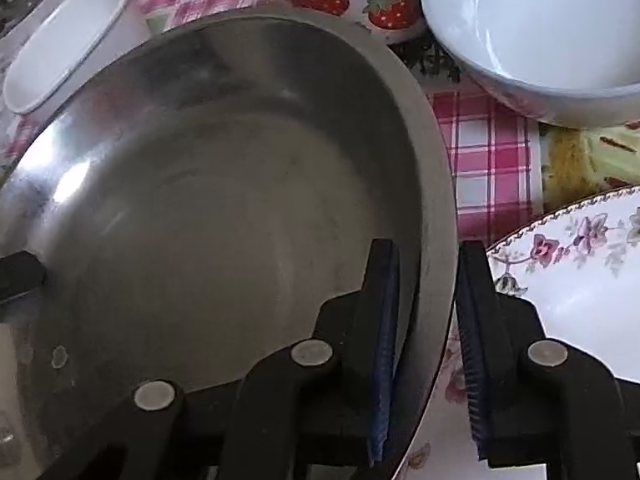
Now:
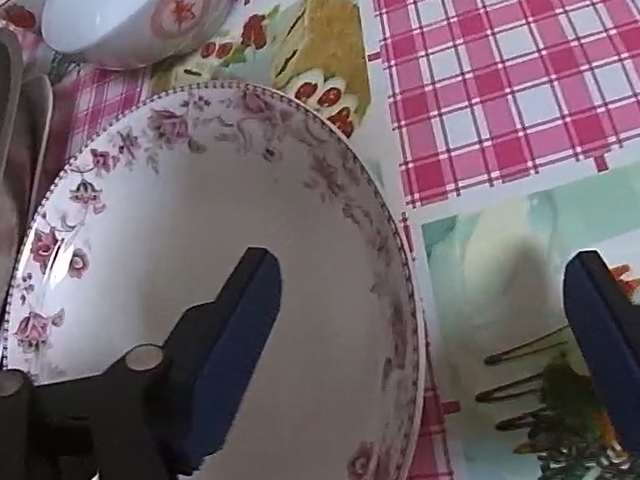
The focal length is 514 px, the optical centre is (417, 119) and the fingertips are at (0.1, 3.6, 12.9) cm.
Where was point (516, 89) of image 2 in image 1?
out of view
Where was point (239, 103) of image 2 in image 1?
out of view
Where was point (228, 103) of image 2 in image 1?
out of view
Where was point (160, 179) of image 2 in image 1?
[623, 284]
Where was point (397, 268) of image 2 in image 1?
out of view
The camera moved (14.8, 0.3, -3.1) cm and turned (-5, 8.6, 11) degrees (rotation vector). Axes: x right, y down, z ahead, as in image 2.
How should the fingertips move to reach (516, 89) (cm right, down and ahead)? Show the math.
Same point in image 1: out of view, so can't triangulate
Depth by eye ≈ 16.6 cm
Right of the camera = (x − centre x) × depth ÷ focal length = (516 − 417) × 16.6 ÷ 514 = 3.2 cm
Down from the camera = (y − centre y) × depth ÷ focal length = (89 − 119) × 16.6 ÷ 514 = -1.0 cm
Offset = (right, down, depth) − fingertips = (3.2, -1.0, 16.6) − (0.1, 3.6, 12.9) = (3.1, -4.6, 3.7) cm
Would closing now pinch that exact spot? no
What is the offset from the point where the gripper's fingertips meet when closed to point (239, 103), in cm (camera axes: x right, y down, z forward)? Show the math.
Same point in image 1: out of view, so can't triangulate
Depth by eye ≈ 16.7 cm
Right of the camera ≈ -6.0 cm
Down from the camera ≈ -0.6 cm
Offset = (right, down, depth) − fingertips = (-6.0, -0.6, 16.7) − (0.1, 3.6, 12.9) = (-6.1, -4.2, 3.8) cm
Would closing now pinch that exact spot? no
